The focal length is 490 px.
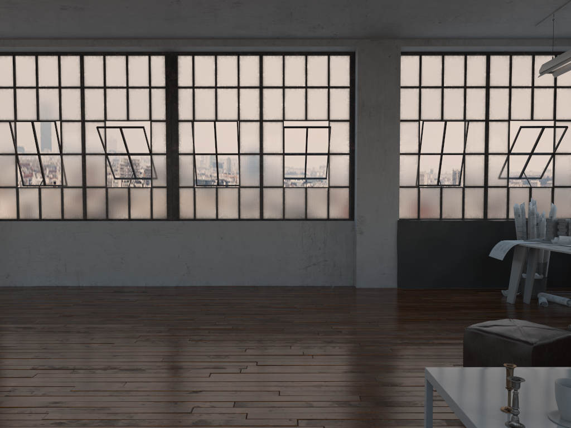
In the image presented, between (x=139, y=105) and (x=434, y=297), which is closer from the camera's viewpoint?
(x=434, y=297)

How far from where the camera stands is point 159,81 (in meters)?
6.71

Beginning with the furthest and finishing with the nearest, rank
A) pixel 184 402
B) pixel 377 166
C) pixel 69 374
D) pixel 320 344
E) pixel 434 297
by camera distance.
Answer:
pixel 377 166
pixel 434 297
pixel 320 344
pixel 69 374
pixel 184 402

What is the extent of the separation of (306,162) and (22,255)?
410 cm

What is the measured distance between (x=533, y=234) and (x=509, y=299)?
3.41 feet

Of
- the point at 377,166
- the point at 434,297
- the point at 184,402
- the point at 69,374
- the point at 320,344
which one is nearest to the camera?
the point at 184,402

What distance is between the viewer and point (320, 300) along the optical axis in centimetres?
571

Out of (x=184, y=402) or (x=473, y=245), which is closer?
(x=184, y=402)

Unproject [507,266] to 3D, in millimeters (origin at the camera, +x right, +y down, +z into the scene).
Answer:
(2946, 509, 6553)

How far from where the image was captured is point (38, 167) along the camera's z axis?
683 cm

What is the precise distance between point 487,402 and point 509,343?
1.14 m

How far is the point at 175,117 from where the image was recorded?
6.70 meters

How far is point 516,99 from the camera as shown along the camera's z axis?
22.1 ft

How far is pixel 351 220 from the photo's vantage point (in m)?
6.77

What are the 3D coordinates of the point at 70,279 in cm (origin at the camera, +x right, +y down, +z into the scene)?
(-294, 71, 676)

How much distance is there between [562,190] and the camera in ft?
22.2

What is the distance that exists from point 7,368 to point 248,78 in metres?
4.70

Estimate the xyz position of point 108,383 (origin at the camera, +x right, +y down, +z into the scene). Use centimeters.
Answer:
(-110, 97, 307)

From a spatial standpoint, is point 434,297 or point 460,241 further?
point 460,241

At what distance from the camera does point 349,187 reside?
6.75 m

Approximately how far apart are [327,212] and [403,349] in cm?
322

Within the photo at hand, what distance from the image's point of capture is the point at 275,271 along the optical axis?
22.2ft

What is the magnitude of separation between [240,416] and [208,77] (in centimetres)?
518
